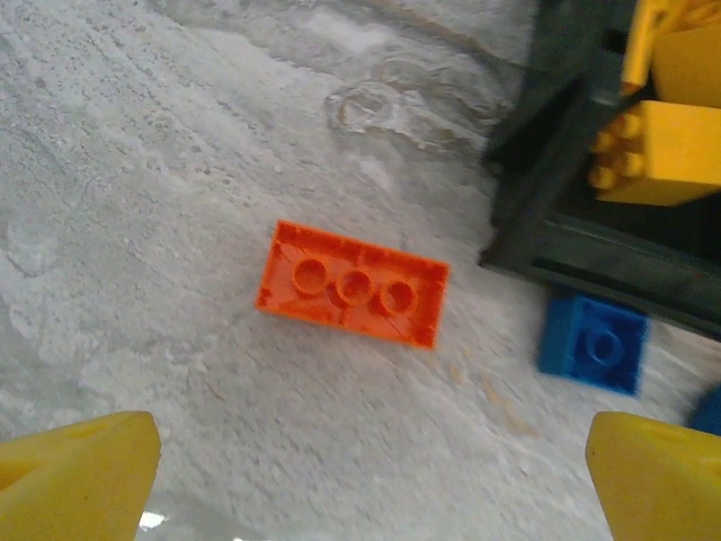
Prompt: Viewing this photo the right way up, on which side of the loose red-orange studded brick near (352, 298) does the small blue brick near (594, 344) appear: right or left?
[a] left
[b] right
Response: b

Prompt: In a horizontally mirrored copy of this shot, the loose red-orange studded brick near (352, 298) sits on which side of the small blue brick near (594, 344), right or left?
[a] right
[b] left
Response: a

